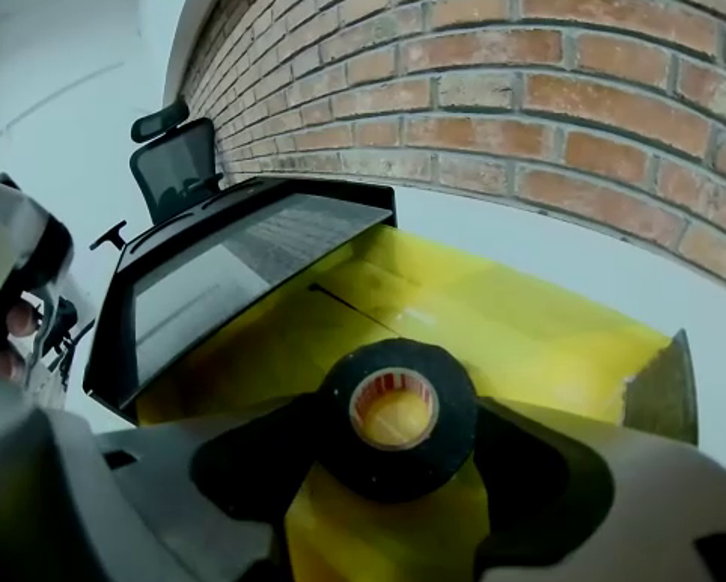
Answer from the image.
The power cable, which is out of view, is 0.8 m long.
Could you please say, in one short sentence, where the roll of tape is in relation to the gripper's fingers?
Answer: The roll of tape is between the gripper's two fingers.
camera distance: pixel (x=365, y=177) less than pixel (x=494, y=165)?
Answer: no
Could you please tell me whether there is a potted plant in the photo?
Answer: No, there is no potted plant in view.
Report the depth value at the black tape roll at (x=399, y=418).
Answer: approx. 9.3 cm
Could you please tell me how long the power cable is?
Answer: It is 0.8 m long.
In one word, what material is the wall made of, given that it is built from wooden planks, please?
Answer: Brick, not wood.
